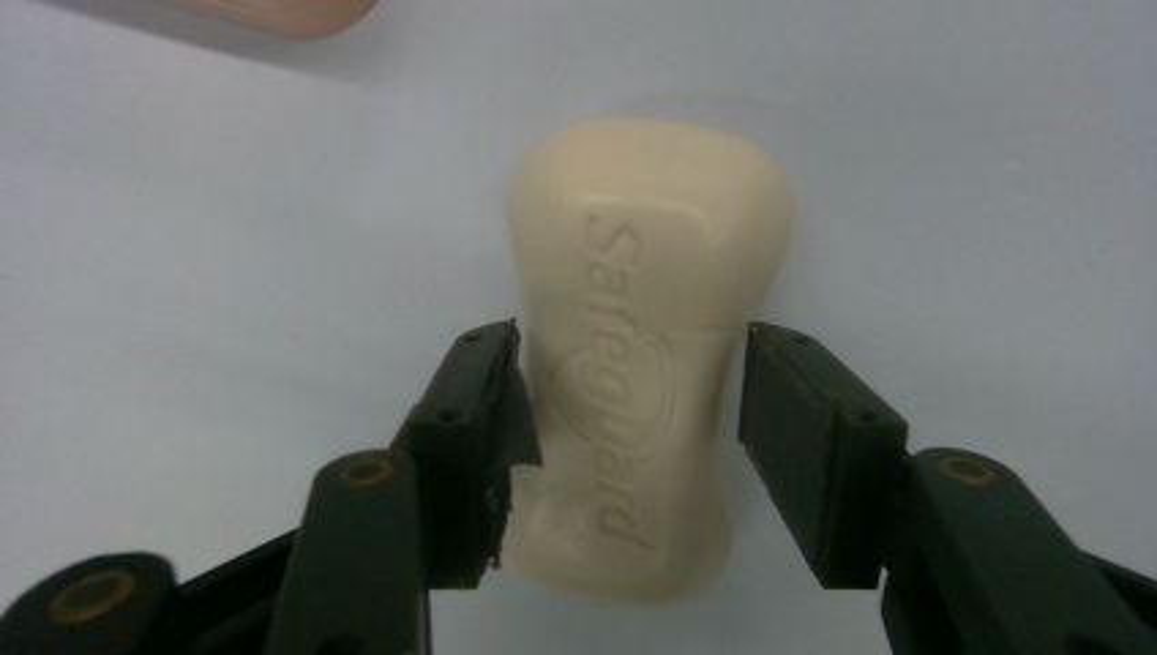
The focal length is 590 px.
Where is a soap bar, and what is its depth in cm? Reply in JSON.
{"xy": [653, 208], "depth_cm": 9.1}
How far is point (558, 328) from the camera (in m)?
0.100
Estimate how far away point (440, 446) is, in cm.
7.4
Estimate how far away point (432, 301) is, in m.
0.144
